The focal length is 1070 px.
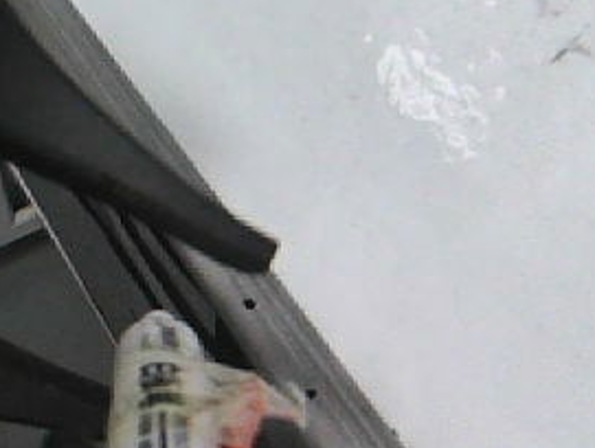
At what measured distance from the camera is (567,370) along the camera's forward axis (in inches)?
9.65

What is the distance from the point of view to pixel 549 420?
0.246 m

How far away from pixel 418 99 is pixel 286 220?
49 millimetres

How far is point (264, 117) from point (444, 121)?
0.192 ft

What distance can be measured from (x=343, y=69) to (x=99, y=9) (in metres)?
0.109

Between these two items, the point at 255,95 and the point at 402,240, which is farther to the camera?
the point at 255,95

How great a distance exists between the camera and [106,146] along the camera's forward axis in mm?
174

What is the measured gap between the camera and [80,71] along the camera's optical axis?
355mm

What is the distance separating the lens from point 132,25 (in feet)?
1.153

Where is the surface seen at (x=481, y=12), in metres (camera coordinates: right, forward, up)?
(0.045, 0.273, 0.052)

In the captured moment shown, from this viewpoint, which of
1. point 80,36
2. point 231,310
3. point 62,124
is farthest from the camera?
point 80,36

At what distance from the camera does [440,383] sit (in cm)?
26.3

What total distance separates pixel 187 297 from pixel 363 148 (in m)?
0.067

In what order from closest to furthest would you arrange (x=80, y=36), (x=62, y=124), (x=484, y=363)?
1. (x=62, y=124)
2. (x=484, y=363)
3. (x=80, y=36)

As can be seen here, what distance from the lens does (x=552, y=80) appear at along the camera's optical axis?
0.259m

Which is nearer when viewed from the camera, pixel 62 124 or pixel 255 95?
pixel 62 124

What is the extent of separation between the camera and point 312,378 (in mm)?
282

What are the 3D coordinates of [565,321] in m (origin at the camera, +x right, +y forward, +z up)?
(0.059, 0.247, -0.022)

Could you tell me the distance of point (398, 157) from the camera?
0.280 meters

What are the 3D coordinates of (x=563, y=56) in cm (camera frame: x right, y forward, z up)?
(6.1, 25.8, 3.9)

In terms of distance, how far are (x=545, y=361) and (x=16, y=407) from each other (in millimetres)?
126

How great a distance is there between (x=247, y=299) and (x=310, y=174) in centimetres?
3.9
